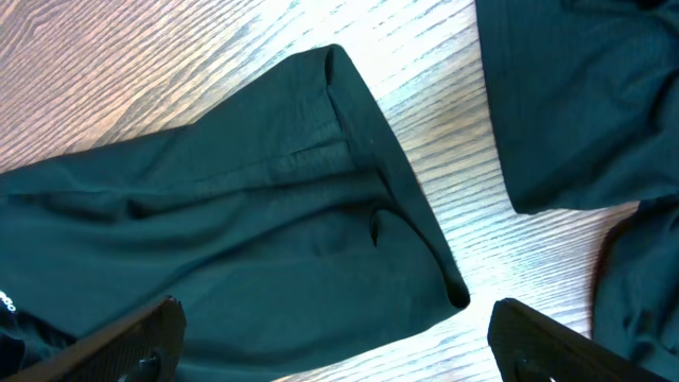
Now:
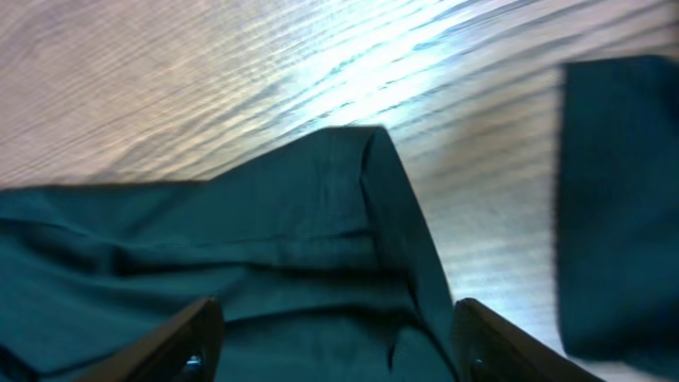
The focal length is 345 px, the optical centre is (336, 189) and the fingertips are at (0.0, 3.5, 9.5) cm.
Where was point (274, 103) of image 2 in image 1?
[247, 42]
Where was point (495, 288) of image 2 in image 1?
[452, 166]
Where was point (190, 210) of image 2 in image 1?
[189, 150]
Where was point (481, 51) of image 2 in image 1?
out of view
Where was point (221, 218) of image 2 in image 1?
[216, 151]
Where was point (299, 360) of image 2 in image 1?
[301, 261]
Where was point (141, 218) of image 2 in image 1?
[148, 165]
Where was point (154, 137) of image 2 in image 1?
[150, 92]
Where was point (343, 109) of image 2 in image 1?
[304, 37]
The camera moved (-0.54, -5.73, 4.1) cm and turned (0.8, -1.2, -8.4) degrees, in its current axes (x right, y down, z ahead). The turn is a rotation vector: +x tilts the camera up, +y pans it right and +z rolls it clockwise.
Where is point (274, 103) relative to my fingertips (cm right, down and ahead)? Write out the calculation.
Same point in image 1: (247, 42)
Lens distortion: small
Without the rotation = (247, 42) rotated by (-0.8, 1.2, 8.4) degrees = (277, 38)
Parallax in y = 38 - 103 = -65 px
Pixels from centre = 38 - 189 = -151 px
Depth = (focal length · move down - pixels from centre · move ahead) / parallax = (345 · (-5.73) - (-151) · 4.1) / (-65) = (-1976.85 - (-619.1)) / (-65) = -1357.75 / (-65) = 20.9 cm
Right of the camera = (x - centre x) · depth / focal length = (274 - 336) · 20.9 / 345 = -3.8 cm
Down from the camera = (y - centre y) · depth / focal length = (103 - 189) · 20.9 / 345 = -5.2 cm
Offset = (right, down, depth) - fingertips = (-3.8, -5.2, 20.9) - (0.0, 3.5, 9.5) = (-3.8, -8.7, 11.4) cm
Between the fingers? no
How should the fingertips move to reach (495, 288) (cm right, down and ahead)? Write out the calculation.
Same point in image 1: (452, 166)
Lens distortion: small
Without the rotation = (452, 166) rotated by (-0.8, 1.2, 8.4) degrees = (462, 189)
Parallax in y = 189 - 288 = -99 px
Pixels from centre = 189 - 189 = 0 px
Depth = (focal length · move down - pixels from centre · move ahead) / parallax = (345 · (-5.73) - 0 · 4.1) / (-99) = (-1976.85 - 0) / (-99) = -1976.85 / (-99) = 20.0 cm
Right of the camera = (x - centre x) · depth / focal length = (495 - 336) · 20.0 / 345 = 9.2 cm
Down from the camera = (y - centre y) · depth / focal length = (288 - 189) · 20.0 / 345 = 5.7 cm
Offset = (right, down, depth) - fingertips = (9.2, 5.7, 20.0) - (0.0, 3.5, 9.5) = (9.2, 2.2, 10.5) cm
Between the fingers? no
